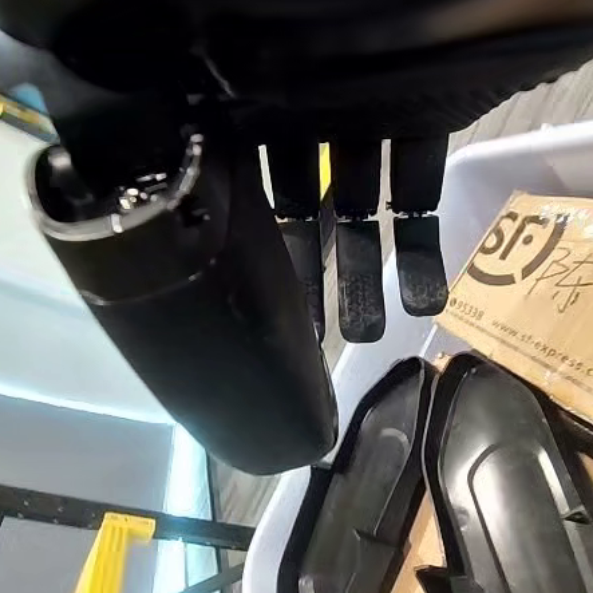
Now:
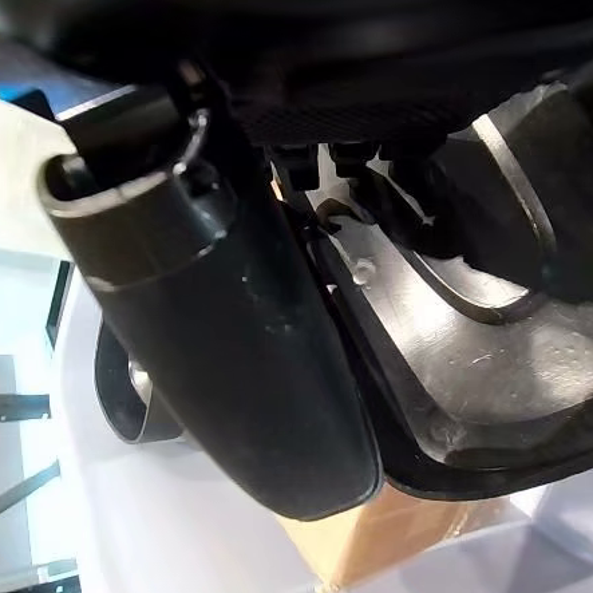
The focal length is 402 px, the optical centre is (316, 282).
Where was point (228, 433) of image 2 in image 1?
on the gripper
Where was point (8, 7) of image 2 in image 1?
on the gripper
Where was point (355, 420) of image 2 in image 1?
on the gripper
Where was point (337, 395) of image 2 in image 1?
on the gripper
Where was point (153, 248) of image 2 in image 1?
on the gripper
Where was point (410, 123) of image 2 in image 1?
on the gripper
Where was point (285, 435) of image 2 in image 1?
on the gripper
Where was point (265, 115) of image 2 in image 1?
on the gripper
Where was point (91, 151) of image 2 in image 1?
on the gripper
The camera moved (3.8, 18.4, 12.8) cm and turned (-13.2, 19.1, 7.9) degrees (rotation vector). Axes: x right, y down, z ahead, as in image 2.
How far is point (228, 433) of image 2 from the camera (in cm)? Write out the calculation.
Match in image 1: it moves with the camera, so can't triangulate
Depth ≈ 7.5 cm
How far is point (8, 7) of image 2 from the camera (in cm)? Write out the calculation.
Match in image 1: it moves with the camera, so can't triangulate
Depth ≈ 4.3 cm
